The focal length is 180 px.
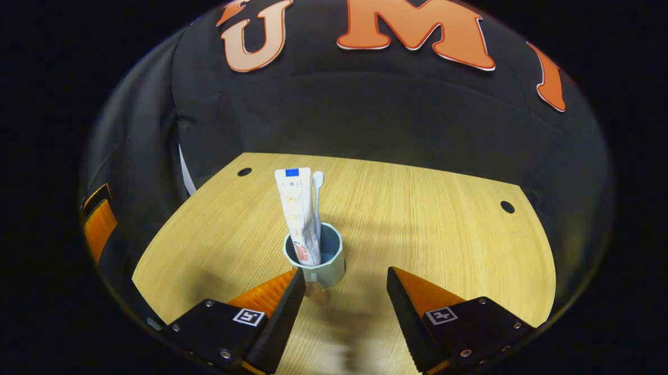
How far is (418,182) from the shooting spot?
0.443 m

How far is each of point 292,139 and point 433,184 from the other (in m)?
0.457

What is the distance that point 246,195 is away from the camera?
1.547 ft

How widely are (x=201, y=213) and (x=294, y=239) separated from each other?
40.2cm

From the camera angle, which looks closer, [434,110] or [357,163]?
[434,110]

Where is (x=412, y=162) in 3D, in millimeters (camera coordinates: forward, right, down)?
(464, 217, -83)

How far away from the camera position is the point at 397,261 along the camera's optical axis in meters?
0.270

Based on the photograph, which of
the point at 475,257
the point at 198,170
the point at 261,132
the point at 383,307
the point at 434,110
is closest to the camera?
the point at 383,307

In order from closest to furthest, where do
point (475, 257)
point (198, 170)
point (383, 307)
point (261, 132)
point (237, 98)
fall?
point (383, 307) → point (475, 257) → point (237, 98) → point (261, 132) → point (198, 170)

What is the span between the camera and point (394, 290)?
0.108 m

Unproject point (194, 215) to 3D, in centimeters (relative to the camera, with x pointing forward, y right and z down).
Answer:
(41.4, -42.2, 8.9)

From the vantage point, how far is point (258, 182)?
520mm

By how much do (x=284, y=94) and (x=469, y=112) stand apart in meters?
0.464

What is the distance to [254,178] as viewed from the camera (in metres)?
0.540

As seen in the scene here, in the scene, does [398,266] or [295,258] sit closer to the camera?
[295,258]

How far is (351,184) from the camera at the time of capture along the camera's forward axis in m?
0.460

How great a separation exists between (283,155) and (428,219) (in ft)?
1.787

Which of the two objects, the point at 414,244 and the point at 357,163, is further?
the point at 357,163

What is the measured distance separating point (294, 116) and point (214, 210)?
0.380 meters

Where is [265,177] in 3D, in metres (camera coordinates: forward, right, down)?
(0.536, -0.216, -0.037)

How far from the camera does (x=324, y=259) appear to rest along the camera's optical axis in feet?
0.896

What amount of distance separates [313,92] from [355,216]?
354mm

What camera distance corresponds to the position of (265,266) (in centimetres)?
28.3
